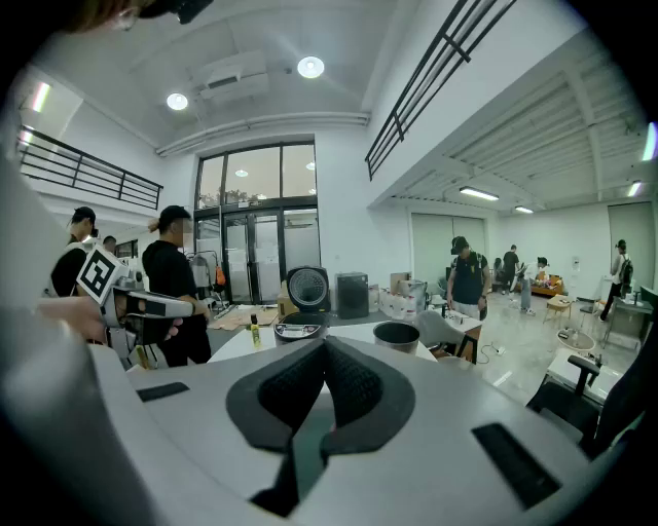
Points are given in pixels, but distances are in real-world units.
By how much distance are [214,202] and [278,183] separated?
1.865m

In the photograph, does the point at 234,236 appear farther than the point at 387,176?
Yes

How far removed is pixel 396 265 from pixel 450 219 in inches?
94.26

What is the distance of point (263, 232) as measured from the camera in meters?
3.723

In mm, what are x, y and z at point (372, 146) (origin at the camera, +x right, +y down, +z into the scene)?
(1036, -2526, 2933)

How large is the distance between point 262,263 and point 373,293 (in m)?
2.732

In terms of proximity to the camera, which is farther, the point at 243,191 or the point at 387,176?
the point at 243,191

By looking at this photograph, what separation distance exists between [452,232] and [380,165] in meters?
3.048

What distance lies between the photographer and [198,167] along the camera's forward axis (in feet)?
11.231

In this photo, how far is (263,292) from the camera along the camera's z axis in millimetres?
3787

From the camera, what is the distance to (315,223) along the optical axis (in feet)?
12.415

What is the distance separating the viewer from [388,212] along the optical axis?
11.906 feet

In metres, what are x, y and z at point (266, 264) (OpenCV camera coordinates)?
(-1.482, 0.117, 3.753)

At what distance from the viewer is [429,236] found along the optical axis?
378.0cm

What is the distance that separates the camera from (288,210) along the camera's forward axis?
3.752 m

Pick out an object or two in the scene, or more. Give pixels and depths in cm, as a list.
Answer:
- cooker (296, 330): 63.7 cm

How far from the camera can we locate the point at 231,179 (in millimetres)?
3610
